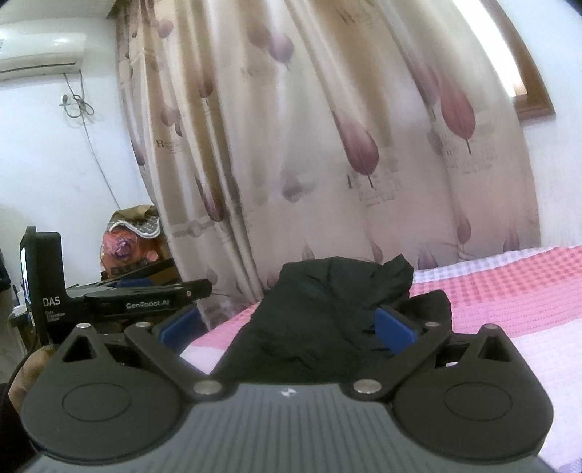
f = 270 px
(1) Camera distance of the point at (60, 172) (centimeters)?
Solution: 122 cm.
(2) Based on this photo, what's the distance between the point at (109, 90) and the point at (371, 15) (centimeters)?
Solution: 187 cm.
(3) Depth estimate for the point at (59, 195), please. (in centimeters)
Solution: 121 cm.
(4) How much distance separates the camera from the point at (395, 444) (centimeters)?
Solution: 4 cm.
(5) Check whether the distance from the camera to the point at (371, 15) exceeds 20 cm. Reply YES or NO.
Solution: YES.
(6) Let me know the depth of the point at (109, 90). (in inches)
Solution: 57 in.
